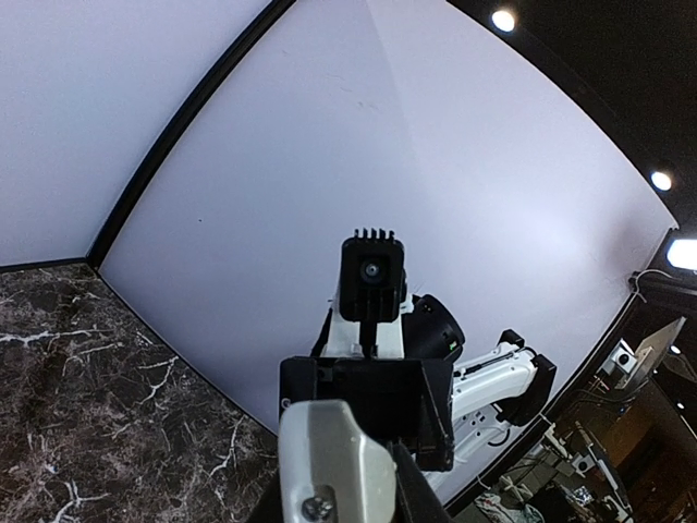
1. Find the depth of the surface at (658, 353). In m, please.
approx. 0.551 m
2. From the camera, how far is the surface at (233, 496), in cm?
approx. 46.6 cm
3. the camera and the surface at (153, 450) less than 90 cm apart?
yes
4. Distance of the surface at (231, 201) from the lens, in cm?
approx. 72.7 cm
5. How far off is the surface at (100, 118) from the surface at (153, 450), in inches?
approx. 21.1 in
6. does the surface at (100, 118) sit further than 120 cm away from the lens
no
